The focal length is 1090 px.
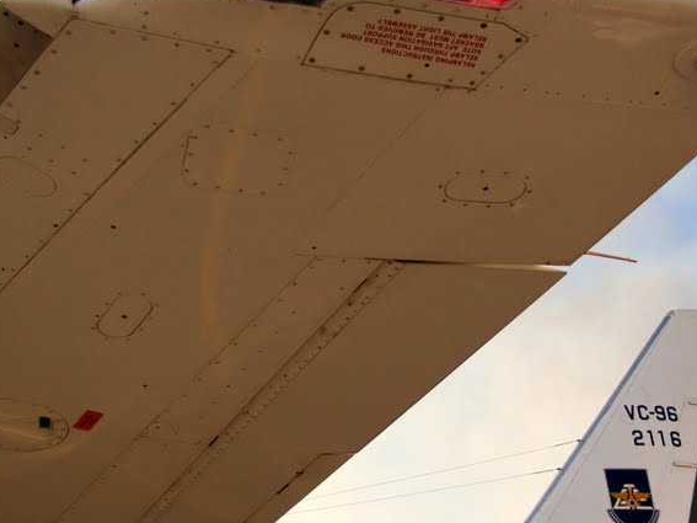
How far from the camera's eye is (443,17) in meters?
3.23

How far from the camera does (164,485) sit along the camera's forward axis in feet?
17.0

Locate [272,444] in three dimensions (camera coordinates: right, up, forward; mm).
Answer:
(-354, -854, 5065)

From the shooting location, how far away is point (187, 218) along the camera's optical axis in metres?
3.79

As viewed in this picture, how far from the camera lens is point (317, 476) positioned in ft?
17.4

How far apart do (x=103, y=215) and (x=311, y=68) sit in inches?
36.1

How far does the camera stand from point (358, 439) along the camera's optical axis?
517 centimetres

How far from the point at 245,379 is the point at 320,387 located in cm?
34

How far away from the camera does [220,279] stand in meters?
4.10

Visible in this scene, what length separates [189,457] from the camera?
16.6 feet

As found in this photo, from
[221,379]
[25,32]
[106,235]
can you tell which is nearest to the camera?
[25,32]

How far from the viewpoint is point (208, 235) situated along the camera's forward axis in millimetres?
3890

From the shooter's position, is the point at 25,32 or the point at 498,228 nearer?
the point at 25,32

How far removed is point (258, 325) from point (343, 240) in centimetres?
58

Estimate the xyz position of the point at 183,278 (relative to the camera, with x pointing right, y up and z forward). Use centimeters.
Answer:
(-60, -6, 405)

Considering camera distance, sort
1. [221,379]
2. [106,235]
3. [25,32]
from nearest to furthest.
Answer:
[25,32] → [106,235] → [221,379]

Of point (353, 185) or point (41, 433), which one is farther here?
point (41, 433)

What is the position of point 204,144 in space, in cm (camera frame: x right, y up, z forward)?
(-46, 37, 355)

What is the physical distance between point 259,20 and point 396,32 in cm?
40

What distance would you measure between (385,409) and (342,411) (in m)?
0.20

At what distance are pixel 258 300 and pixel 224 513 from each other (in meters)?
1.72

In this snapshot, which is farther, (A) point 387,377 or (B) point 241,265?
(A) point 387,377

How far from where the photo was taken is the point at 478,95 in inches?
136
